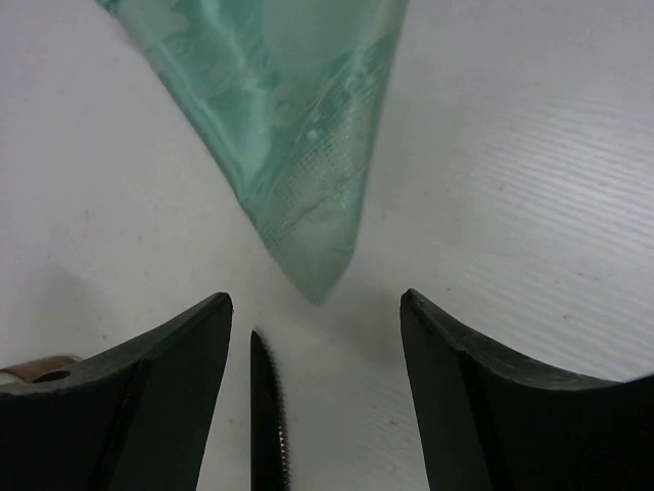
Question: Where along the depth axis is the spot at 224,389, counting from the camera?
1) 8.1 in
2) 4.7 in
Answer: 1

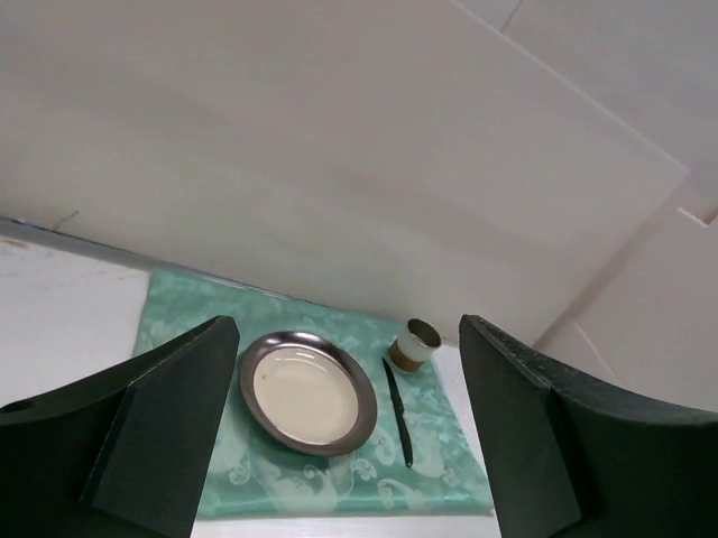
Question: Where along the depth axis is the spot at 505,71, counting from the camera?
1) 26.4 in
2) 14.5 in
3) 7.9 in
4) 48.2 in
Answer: 1

